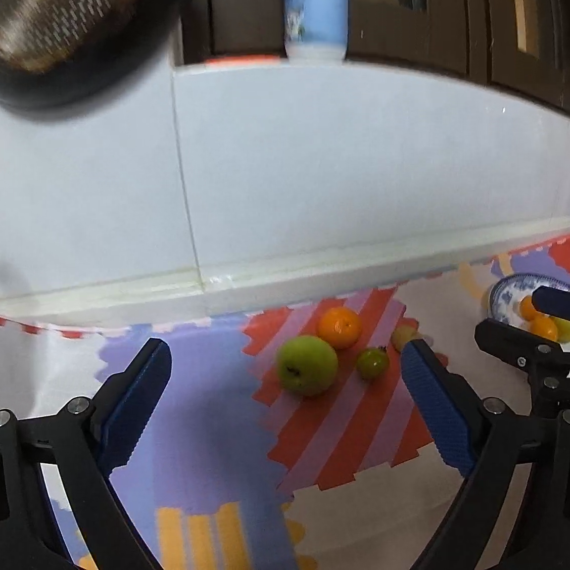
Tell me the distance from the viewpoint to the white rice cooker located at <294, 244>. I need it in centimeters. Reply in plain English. I don't see the white rice cooker anywhere in the frame.
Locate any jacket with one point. I'd need a view that shows the jacket, and this one doesn't.
